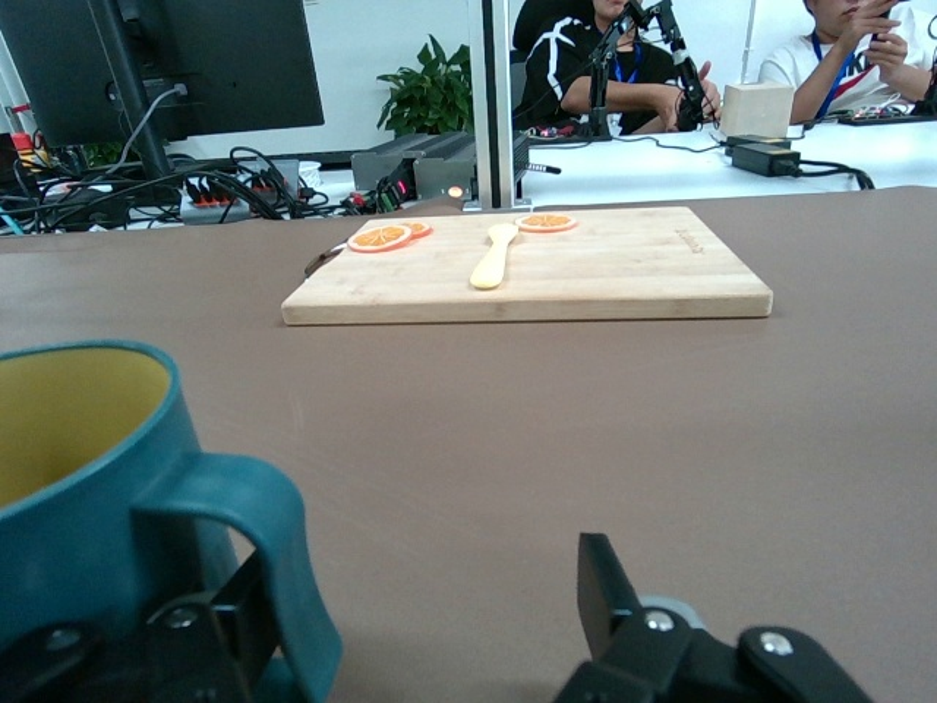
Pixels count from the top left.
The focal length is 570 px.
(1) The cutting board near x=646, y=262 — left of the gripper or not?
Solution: no
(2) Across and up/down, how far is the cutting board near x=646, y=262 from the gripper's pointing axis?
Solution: 13.9 centimeters right, then 11.0 centimeters up
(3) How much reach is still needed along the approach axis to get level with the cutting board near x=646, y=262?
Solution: 26.9 centimeters
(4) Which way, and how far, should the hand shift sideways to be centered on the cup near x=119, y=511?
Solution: 5.7 centimeters left
